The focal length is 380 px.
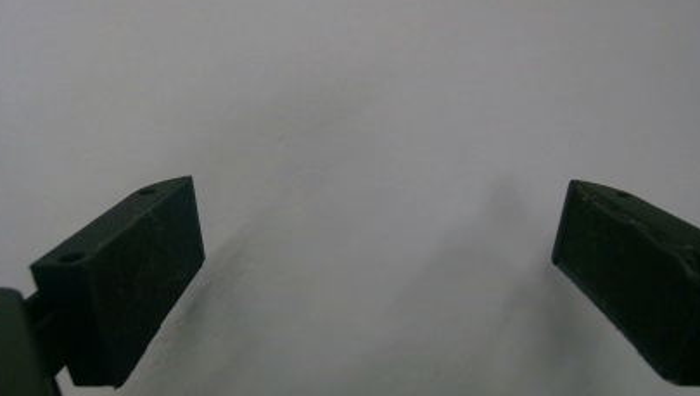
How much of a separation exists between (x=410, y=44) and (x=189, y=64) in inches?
3.32

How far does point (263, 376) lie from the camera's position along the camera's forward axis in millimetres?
95

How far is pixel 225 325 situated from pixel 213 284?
1.2cm

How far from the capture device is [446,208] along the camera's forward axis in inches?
4.56

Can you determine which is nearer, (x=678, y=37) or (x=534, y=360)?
(x=534, y=360)

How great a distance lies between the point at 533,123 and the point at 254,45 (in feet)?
0.351

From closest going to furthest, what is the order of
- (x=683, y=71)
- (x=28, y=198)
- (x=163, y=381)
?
1. (x=163, y=381)
2. (x=28, y=198)
3. (x=683, y=71)

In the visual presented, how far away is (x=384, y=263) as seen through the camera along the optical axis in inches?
4.24

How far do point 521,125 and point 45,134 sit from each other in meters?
0.162

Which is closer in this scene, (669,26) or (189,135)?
(189,135)

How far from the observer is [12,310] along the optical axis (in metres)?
0.053

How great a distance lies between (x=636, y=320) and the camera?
64mm

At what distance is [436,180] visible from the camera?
4.73 inches

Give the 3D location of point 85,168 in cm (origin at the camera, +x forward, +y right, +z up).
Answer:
(12.1, -8.5, 0.9)

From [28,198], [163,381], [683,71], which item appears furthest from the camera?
[683,71]

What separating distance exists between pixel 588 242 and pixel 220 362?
91 millimetres

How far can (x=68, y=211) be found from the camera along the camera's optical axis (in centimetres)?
11.4

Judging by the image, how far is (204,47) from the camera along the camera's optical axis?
0.474ft

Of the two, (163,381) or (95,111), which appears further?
(95,111)

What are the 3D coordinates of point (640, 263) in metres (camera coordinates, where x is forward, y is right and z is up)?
(0.063, 0.050, -0.011)

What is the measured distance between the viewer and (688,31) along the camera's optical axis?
151 millimetres

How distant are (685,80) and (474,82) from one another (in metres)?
0.081

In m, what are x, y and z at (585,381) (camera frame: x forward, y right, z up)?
(0.094, 0.060, -0.047)
